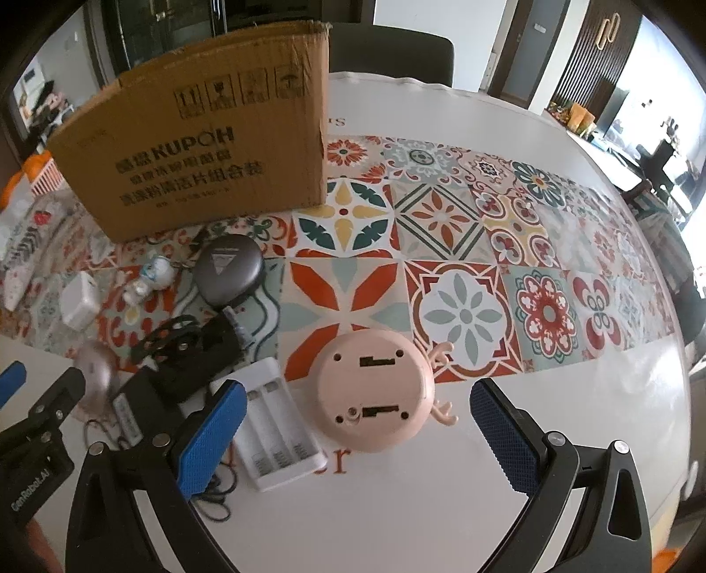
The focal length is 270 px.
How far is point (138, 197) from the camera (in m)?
0.162
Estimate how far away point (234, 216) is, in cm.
22.0
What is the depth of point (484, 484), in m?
0.144
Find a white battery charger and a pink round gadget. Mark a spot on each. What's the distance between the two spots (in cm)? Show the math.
White battery charger: pixel (276, 430), depth ≈ 14.8 cm
Pink round gadget: pixel (375, 392), depth ≈ 13.5 cm
Offset across the image ≈ 6.6 cm
Depth offset = 14.8 - 13.5 = 1.3 cm
Total distance = √(offset across the image² + depth offset²) = √(6.6² + 1.3²) = 6.7 cm
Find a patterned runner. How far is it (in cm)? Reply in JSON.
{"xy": [507, 246], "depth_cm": 23.2}
